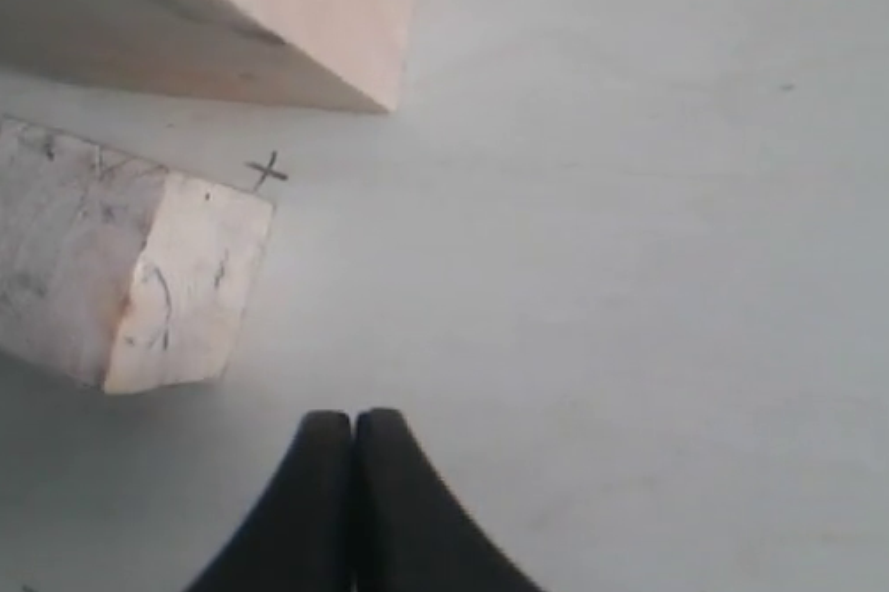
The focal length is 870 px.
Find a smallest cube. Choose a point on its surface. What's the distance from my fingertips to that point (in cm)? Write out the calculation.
Where the fingertips would meet: pixel (353, 478), depth ≈ 12.0 cm
Smallest cube: pixel (107, 268), depth ≈ 14.7 cm
Ahead = object depth - fingertip depth = 14.7 - 12.0 = 2.7 cm
Right of the fingertips ≈ -4.1 cm
Down from the fingertips ≈ -2.8 cm
Total distance = sqrt(ahead^2 + right^2 + down^2) = sqrt(2.7^2 + (-4.1)^2 + (-2.8)^2) = 5.7 cm
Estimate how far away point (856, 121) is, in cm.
14.2
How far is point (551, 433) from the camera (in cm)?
15.6
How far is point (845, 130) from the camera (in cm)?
14.3
